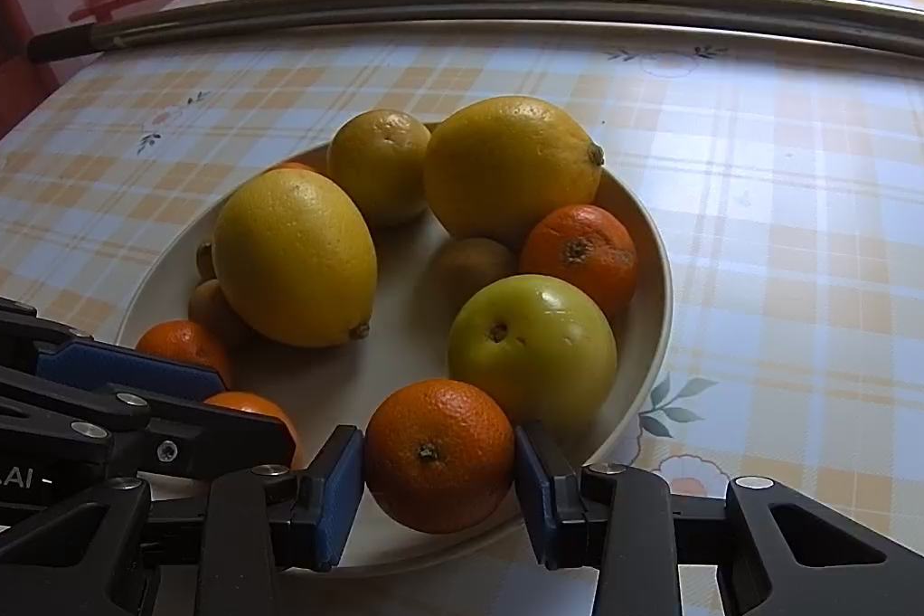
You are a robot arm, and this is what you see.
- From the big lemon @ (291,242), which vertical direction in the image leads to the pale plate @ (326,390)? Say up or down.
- down
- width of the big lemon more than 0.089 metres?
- no
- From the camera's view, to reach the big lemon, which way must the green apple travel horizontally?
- left
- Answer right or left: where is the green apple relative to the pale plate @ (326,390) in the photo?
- right
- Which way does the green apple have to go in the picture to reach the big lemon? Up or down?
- up
